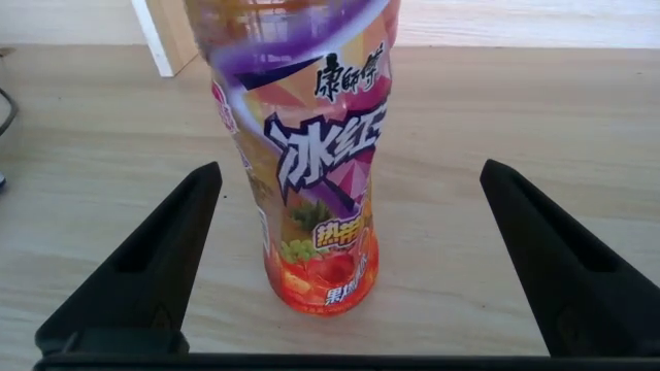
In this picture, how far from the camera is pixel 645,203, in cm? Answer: About 21.9 centimetres.
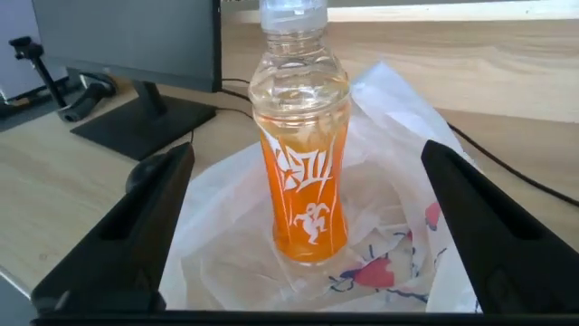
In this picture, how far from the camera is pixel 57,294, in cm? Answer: About 6.0 centimetres.
